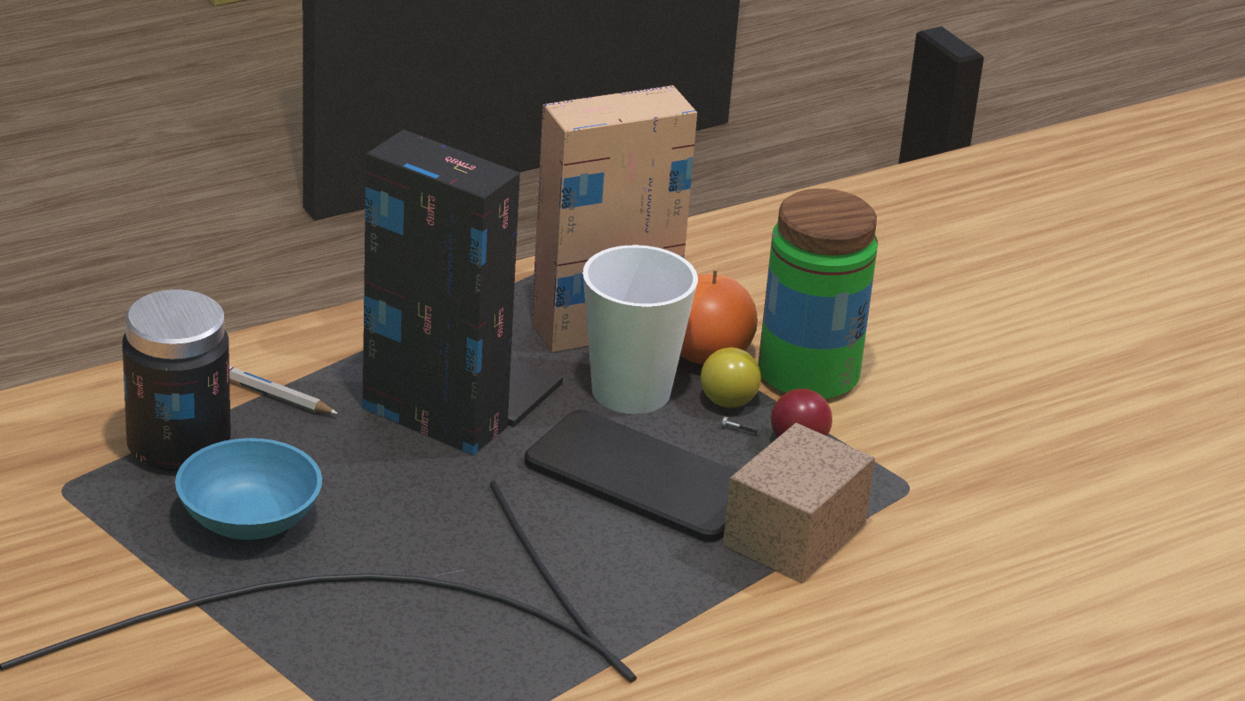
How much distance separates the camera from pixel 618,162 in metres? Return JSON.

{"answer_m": 1.79}

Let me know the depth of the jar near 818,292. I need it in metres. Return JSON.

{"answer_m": 1.77}

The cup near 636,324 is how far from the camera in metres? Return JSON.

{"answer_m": 1.75}

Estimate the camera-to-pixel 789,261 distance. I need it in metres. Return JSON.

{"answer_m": 1.77}

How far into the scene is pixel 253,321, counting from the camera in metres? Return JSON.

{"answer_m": 3.00}

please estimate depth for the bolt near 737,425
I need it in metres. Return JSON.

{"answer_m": 1.79}

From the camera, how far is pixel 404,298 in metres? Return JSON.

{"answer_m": 1.72}

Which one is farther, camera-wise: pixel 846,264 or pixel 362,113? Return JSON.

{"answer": "pixel 362,113"}

